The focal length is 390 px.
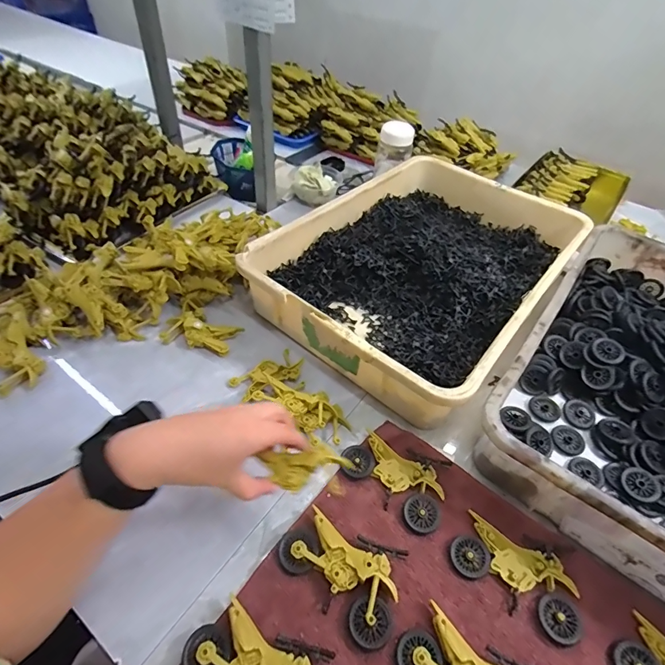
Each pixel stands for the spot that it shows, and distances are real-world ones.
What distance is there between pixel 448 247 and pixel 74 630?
0.74 metres

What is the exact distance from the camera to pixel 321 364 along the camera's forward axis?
539 millimetres

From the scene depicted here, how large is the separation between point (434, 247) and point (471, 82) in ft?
6.52

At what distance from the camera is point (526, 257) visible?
2.293 ft

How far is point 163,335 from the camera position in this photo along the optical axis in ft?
1.77

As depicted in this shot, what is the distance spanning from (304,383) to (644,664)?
1.344ft

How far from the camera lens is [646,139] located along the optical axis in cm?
159.4

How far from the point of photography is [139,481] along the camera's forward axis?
289 millimetres

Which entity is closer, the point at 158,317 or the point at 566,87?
the point at 158,317

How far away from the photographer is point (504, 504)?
41.1 centimetres

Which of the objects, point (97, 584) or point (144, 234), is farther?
point (144, 234)

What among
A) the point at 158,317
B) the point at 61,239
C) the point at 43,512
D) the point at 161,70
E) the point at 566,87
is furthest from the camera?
the point at 566,87

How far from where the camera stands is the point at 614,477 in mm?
450

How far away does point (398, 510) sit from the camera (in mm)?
410

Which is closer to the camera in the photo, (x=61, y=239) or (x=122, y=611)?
(x=122, y=611)

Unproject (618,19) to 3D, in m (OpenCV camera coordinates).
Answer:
(1.160, -1.267, 1.594)

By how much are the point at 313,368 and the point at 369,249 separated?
233 millimetres

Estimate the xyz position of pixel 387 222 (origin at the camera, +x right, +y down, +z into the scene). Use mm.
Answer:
(97, -192, 688)

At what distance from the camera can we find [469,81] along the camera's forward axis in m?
2.11

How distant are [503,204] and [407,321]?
35.8 cm

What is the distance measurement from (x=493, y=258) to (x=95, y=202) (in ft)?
2.26

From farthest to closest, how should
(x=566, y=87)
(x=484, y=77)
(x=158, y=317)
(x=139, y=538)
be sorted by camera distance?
(x=484, y=77) > (x=566, y=87) > (x=158, y=317) > (x=139, y=538)

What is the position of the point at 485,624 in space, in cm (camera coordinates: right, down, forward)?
(13.5, 25.7, 34.7)
